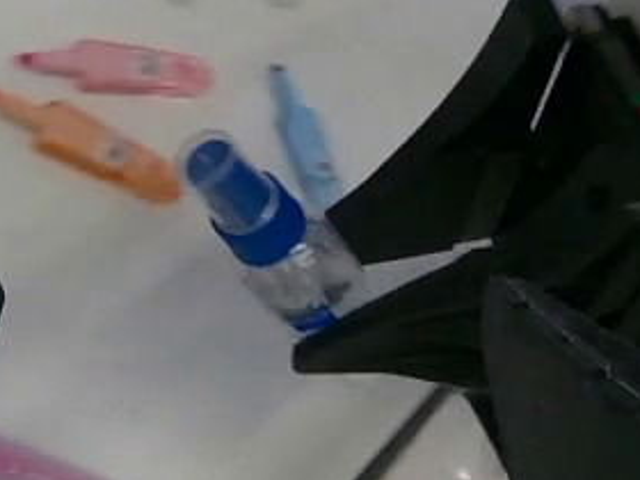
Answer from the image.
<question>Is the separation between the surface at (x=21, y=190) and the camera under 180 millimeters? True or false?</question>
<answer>False</answer>
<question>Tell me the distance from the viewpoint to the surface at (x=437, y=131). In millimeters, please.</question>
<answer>It's 273 millimeters away.</answer>
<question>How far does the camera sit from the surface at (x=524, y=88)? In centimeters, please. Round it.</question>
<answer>Estimated at 26 centimeters.</answer>
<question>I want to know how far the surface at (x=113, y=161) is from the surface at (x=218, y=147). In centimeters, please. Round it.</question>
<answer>22 centimeters or so.</answer>
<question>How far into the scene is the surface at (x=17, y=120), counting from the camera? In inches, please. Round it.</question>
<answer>16 inches from the camera.</answer>
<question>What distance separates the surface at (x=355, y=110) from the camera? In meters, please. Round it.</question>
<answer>The surface at (x=355, y=110) sits about 0.59 meters away.</answer>
